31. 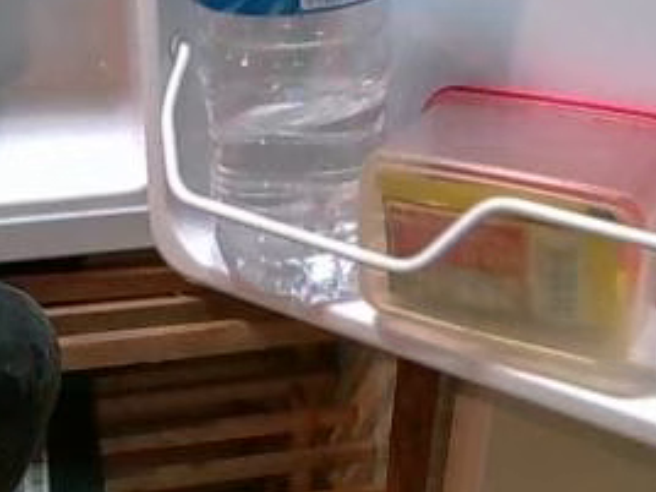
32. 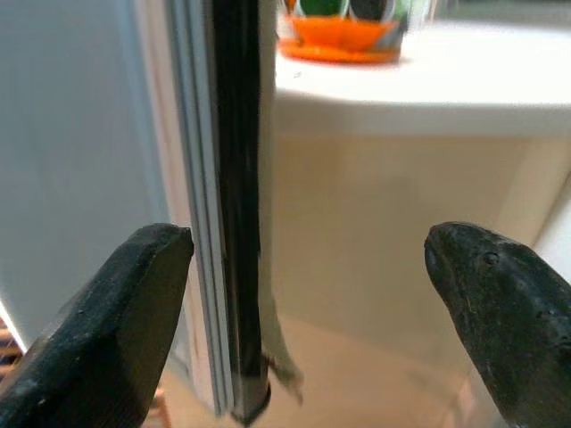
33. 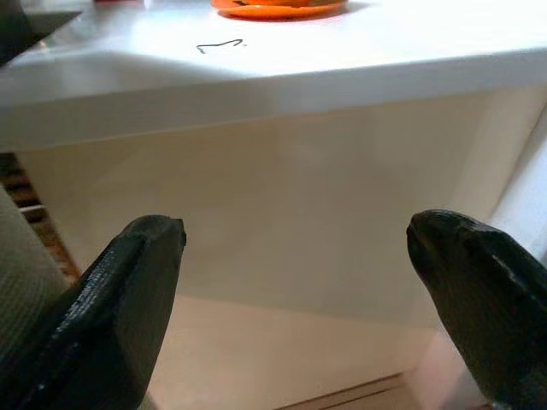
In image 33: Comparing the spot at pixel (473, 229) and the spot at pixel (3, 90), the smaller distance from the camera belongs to the spot at pixel (473, 229).
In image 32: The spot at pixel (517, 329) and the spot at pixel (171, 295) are 0.073 meters apart.
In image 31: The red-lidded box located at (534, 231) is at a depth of 0.253 meters.
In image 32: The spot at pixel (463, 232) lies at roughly 0.086 meters from the camera.
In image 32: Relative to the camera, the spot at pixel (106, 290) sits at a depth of 0.064 meters.
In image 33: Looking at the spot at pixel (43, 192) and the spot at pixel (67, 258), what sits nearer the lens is the spot at pixel (43, 192).
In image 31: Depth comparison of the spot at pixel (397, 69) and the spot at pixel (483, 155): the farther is the spot at pixel (397, 69).
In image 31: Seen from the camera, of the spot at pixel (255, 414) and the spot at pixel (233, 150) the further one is the spot at pixel (255, 414).
